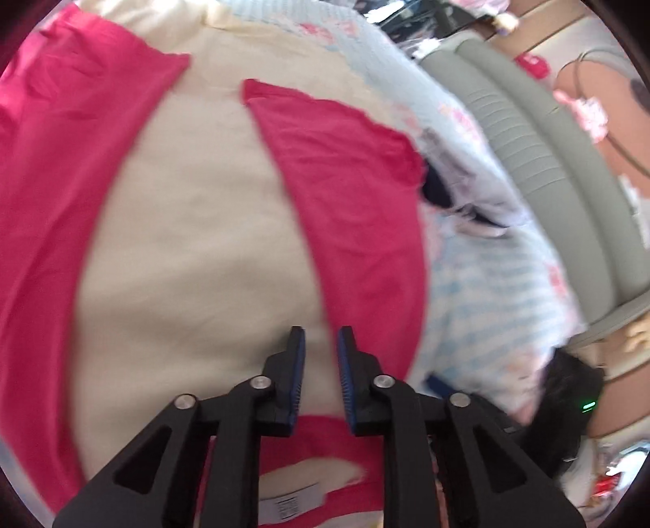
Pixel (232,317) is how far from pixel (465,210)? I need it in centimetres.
About 31.8 cm apart.

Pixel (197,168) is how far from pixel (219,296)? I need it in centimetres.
About 7.5 cm apart.

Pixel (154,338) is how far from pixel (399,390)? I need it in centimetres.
About 9.1 cm apart.

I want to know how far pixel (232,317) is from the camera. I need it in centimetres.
About 10.1 cm from the camera.

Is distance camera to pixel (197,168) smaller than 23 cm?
Yes

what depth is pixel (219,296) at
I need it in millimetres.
Maybe 101 mm.

